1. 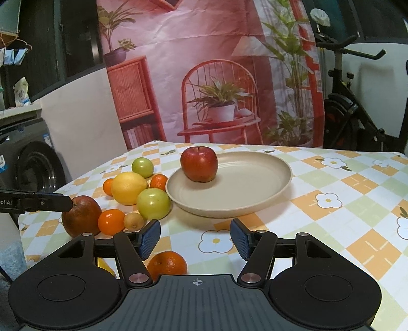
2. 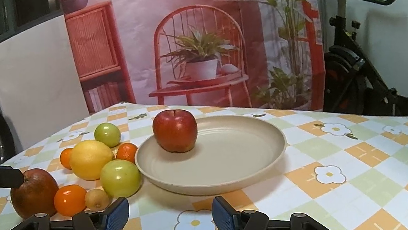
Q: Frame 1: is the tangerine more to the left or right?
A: left
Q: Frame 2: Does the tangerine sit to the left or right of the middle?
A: left
